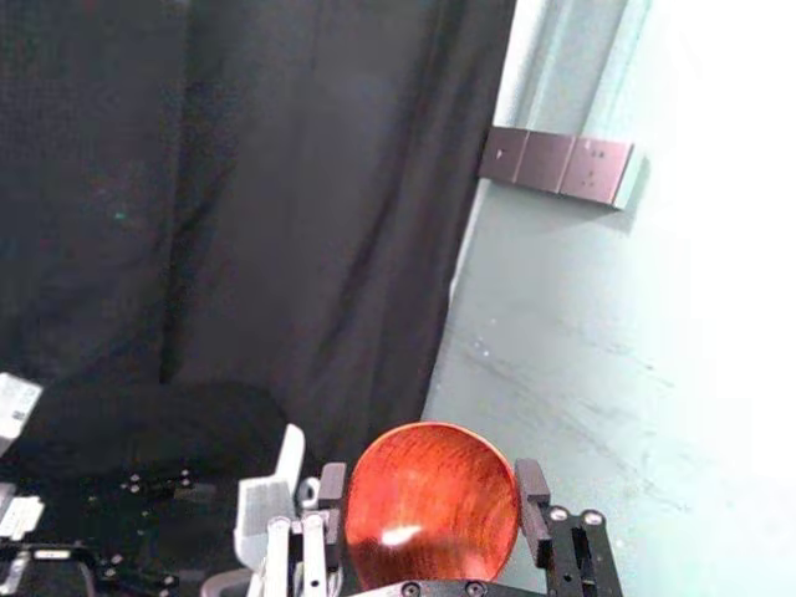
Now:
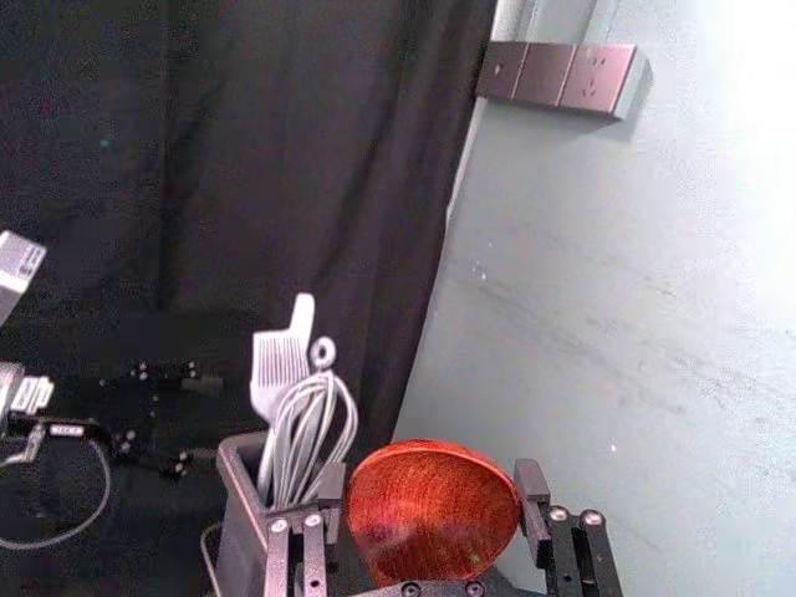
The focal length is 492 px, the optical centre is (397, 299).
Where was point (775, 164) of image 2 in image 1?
[774, 264]
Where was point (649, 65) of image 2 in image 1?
[646, 162]
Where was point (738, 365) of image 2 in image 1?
[746, 466]
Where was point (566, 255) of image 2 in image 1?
[568, 339]
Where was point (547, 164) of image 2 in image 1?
[549, 247]
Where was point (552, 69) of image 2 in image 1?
[553, 157]
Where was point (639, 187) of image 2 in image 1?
[641, 276]
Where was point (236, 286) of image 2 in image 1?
[239, 358]
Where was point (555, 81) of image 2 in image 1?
[555, 169]
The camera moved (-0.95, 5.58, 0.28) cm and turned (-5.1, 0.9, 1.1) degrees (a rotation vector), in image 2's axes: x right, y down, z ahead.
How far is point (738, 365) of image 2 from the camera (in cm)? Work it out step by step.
Same point in image 1: (746, 466)
Lens distortion: small
Corrected for the turn = (746, 466) rotated by (5.1, -0.9, -1.1) degrees = (729, 411)
Shift in y = 411 - 365 = 46 px
Pixels from centre = 411 - 299 = 112 px
Depth = (focal length × move down - pixels from centre × move ahead) / shift = (492 × 5.58 - 112 × 0.28) / 46 = (2745.36 - 31.36) / 46 = 2714 / 46 = 59.0 cm
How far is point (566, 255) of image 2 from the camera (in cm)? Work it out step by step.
Same point in image 1: (568, 339)
Lens distortion: small
Corrected for the turn = (568, 339) rotated by (5.1, -0.9, -1.1) degrees = (559, 292)
Shift in y = 292 - 255 = 37 px
Pixels from centre = 292 - 299 = -7 px
Depth = (focal length × move down - pixels from centre × move ahead) / shift = (492 × 5.58 - (-7) × 0.28) / 37 = (2745.36 - (-1.96)) / 37 = 2747.32 / 37 = 74.3 cm
